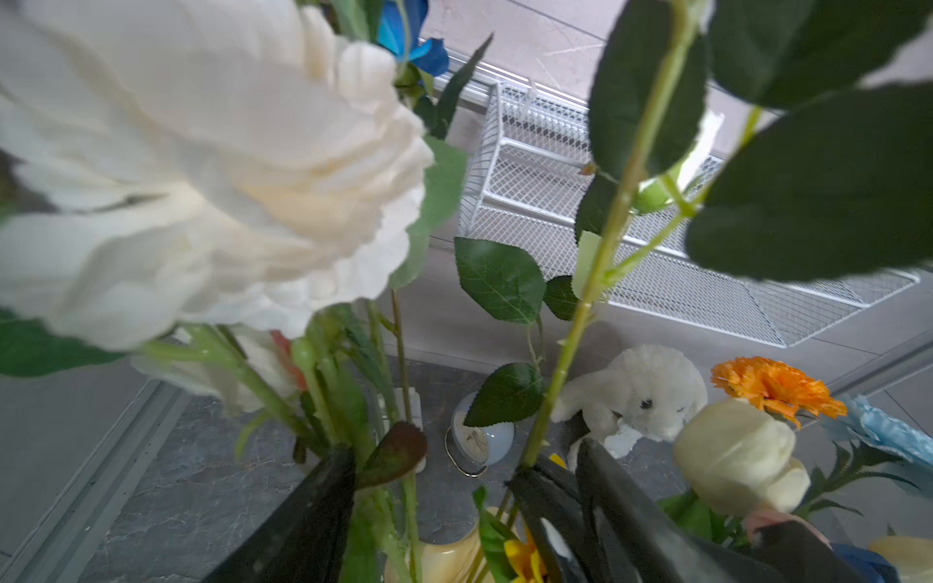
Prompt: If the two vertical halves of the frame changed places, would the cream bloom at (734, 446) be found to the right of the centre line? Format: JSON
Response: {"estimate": "no"}

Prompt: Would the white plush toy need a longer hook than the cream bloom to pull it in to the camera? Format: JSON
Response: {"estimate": "yes"}

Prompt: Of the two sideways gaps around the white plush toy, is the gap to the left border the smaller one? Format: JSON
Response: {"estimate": "no"}

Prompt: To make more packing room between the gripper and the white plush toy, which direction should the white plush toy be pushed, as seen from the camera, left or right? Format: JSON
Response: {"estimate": "right"}

